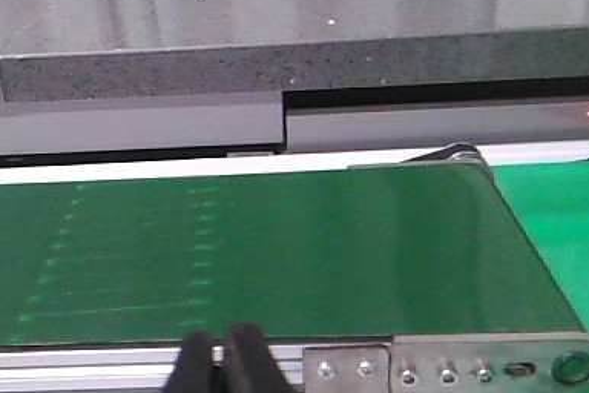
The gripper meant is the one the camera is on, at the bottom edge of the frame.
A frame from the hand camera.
The approach depth from the fingertips to the green conveyor belt at column 411, row 247 is about 21.6 cm.
The approach depth from the fingertips to the metal bracket at column 347, row 378 is about 15.2 cm.
The lateral shift required before the jaws line up with the metal bracket at column 347, row 378 is 4.8 cm right.
Lining my fingers up with the green conveyor belt at column 411, row 247 takes a sideways move of 8.6 cm right.
